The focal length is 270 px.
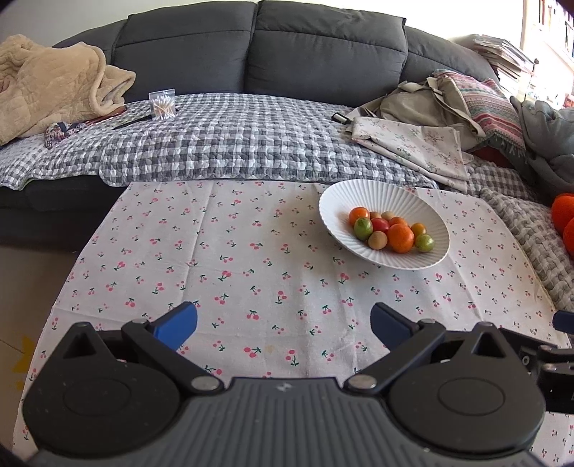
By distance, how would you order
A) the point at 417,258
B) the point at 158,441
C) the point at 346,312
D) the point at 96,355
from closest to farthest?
1. the point at 158,441
2. the point at 96,355
3. the point at 346,312
4. the point at 417,258

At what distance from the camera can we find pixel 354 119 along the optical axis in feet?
2.17

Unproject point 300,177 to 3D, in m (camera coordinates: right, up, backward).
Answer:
(0.033, 0.122, -0.504)

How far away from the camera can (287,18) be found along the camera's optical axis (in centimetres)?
75.7

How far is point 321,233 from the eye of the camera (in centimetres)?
40.6

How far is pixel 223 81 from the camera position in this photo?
835 mm

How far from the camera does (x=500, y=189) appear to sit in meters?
0.54

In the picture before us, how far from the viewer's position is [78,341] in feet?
0.22

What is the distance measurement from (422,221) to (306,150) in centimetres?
26.4

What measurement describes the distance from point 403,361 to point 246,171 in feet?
1.55

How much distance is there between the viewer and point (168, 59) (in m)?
0.78

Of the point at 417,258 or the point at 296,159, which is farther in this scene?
the point at 296,159

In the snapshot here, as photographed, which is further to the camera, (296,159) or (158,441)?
(296,159)

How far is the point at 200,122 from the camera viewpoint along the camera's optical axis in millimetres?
553

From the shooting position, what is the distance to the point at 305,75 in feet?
2.67

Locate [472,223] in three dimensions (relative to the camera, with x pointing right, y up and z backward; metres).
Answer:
(0.390, 0.037, -0.452)

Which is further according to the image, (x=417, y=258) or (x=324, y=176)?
(x=324, y=176)

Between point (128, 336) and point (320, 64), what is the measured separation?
0.99m

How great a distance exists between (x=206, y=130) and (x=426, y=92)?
712mm

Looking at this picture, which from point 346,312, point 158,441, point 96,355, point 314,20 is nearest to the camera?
point 158,441

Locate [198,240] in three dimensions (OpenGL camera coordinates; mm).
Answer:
(-124, 1, -378)

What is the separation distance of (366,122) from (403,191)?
29.7 cm

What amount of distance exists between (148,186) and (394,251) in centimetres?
45.8
